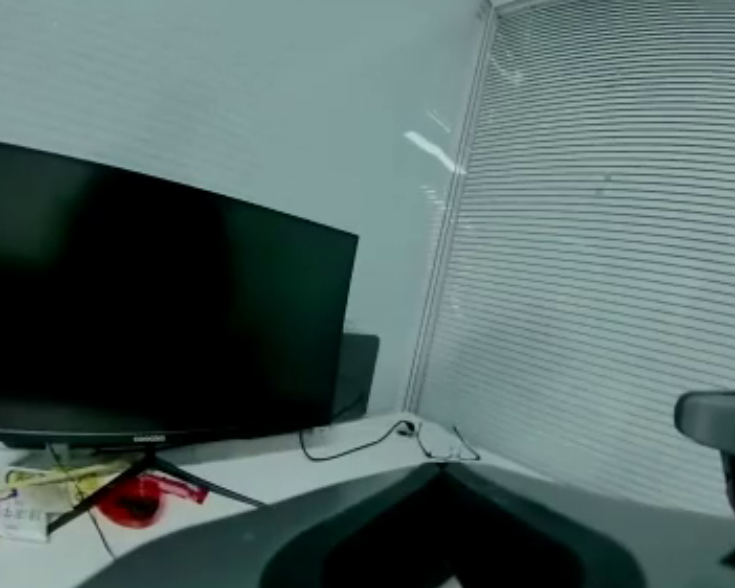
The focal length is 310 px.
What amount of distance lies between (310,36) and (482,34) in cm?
79.0

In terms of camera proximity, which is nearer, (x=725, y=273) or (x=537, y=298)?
(x=725, y=273)

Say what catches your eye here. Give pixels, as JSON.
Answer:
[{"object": "black monitor", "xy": [132, 298]}]

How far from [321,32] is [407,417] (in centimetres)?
108.3

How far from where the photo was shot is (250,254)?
0.479 metres

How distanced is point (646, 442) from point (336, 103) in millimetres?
1089

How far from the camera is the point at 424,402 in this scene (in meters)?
1.002

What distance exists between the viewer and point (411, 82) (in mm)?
832

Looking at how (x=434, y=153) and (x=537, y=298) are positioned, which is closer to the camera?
(x=537, y=298)

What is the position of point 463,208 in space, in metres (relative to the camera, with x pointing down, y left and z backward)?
(-0.285, -0.307, -0.983)

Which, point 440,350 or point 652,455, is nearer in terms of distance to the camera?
point 652,455

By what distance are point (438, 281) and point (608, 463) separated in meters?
0.720

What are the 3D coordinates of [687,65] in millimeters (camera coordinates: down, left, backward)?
(-653, -819, -478)

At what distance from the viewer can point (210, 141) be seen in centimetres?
56.5

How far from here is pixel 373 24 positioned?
715mm

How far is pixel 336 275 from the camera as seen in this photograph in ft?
1.870

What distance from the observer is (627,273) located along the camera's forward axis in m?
0.597

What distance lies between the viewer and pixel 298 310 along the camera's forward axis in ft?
1.754
